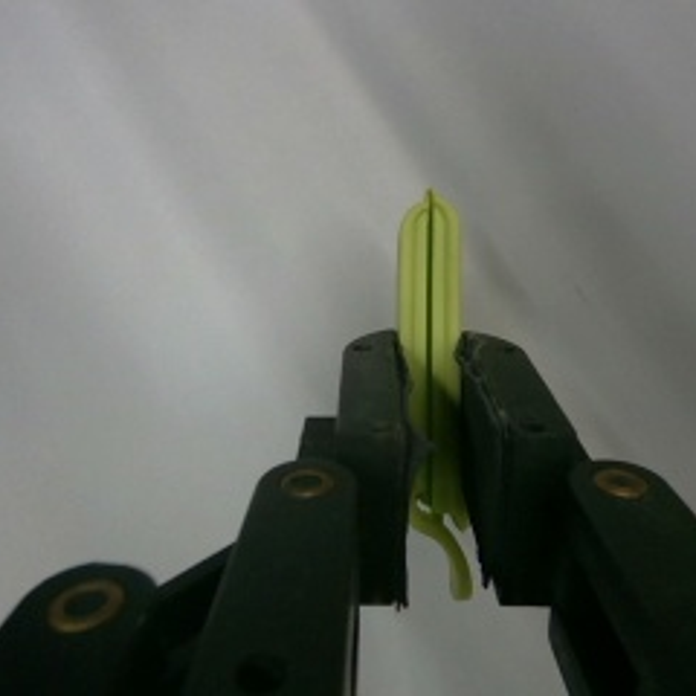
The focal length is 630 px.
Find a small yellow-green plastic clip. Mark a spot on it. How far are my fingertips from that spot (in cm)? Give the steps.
Where the fingertips would meet: at (425, 395), depth ≈ 11.2 cm
Small yellow-green plastic clip: at (430, 311), depth ≈ 9.1 cm
Ahead = object depth − fingertip depth = 9.1 − 11.2 = -2.1 cm
Right of the fingertips ≈ -0.1 cm
Down from the fingertips ≈ -1.4 cm
Distance = √(ahead² + right² + down²) = √((-2.1)² + (-0.1)² + (-1.4)²) = 2.5 cm
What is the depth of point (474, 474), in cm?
8.6
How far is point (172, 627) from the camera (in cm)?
6.2
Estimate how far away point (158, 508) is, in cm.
13.3
